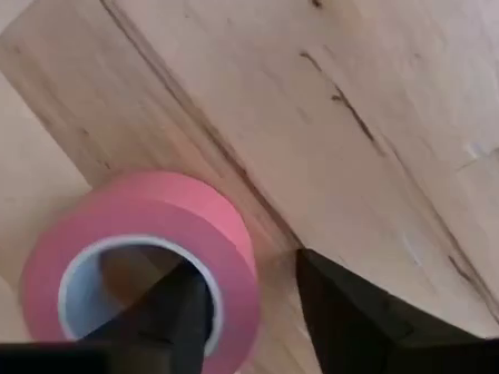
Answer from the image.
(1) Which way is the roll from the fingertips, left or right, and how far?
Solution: 2.6 cm left
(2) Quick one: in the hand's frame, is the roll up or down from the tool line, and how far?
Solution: 2.5 cm up
